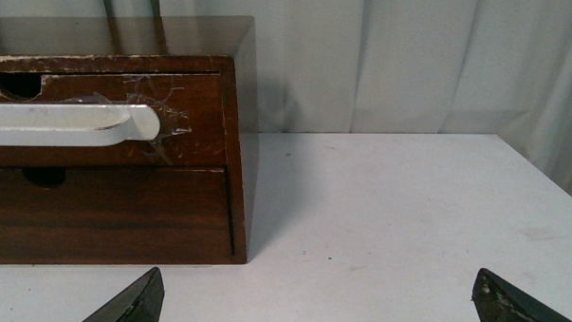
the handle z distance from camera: 283mm.
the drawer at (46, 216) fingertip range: 341mm.
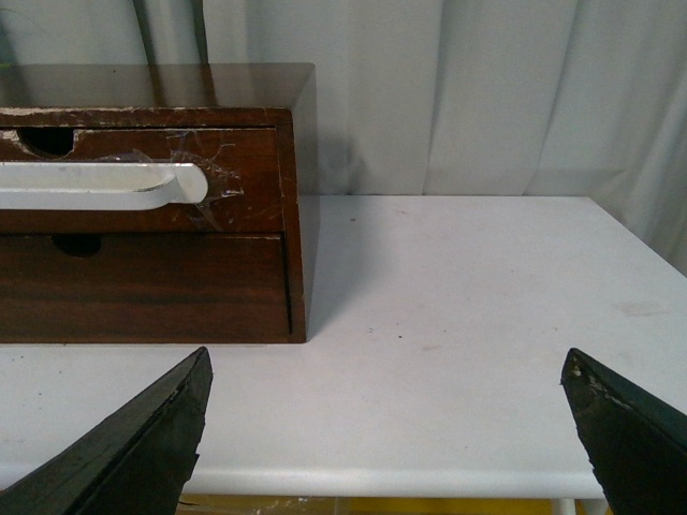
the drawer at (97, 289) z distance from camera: 354mm.
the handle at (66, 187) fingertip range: 276mm.
